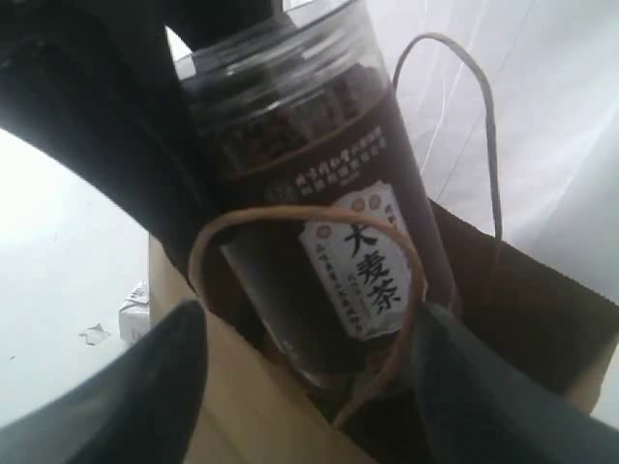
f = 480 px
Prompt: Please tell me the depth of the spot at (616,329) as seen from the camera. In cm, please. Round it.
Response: 22

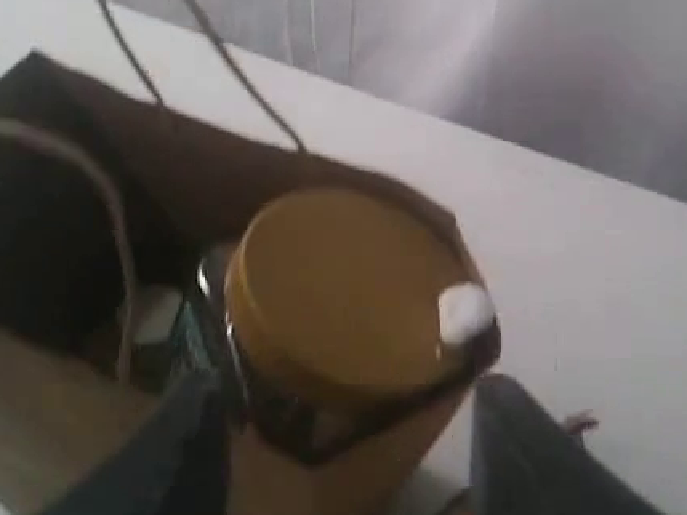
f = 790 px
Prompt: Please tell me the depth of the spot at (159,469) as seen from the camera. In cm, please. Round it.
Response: 9

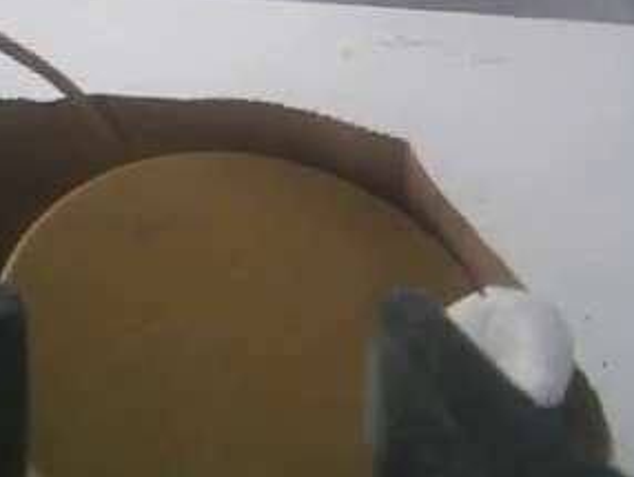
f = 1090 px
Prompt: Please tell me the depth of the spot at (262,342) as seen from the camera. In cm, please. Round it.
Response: 19

